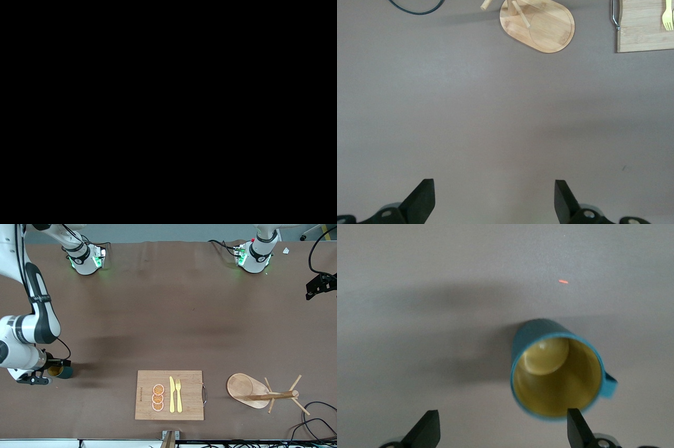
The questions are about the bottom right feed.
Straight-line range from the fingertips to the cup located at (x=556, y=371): 14 cm.
